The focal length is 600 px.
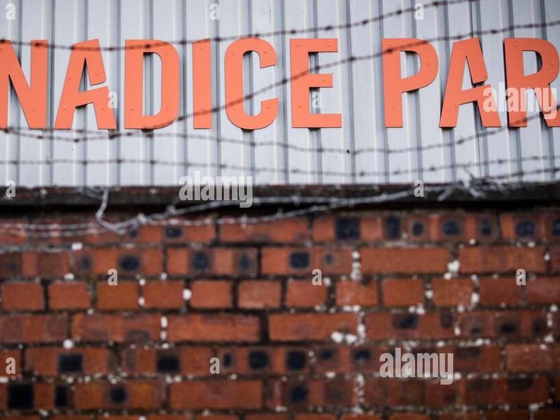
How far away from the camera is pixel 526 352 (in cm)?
311

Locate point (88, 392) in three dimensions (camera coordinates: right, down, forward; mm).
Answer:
(-944, 899, 2870)

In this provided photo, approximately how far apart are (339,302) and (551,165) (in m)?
1.37

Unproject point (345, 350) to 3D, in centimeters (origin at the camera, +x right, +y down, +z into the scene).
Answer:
(32, 70, 303)

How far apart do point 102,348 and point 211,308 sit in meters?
0.58

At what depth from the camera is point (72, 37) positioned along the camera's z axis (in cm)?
321

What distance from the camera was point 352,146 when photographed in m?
3.29

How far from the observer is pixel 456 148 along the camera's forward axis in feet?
10.9

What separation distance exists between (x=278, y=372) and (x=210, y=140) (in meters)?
1.25

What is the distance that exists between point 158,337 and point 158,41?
5.22ft

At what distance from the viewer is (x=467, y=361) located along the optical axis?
308 centimetres

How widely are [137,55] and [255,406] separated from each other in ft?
6.36

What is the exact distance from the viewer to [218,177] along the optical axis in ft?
10.3

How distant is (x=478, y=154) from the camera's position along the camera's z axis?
11.0ft

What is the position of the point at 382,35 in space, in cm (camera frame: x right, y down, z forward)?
(55, -95, 339)

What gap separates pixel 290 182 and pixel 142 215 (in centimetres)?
80

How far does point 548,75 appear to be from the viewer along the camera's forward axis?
136 inches

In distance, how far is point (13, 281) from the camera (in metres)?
2.88
